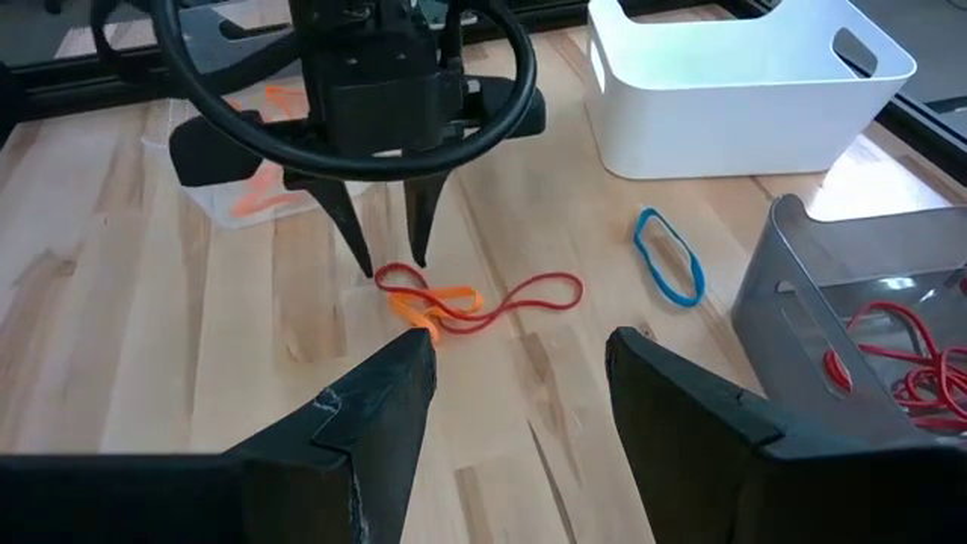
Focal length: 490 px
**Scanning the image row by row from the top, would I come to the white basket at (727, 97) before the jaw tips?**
Yes.

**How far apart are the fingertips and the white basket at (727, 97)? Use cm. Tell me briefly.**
About 27.8 centimetres from the white basket at (727, 97).

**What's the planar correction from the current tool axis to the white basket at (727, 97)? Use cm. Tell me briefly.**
Move 14.4 centimetres right and 4.8 centimetres up.

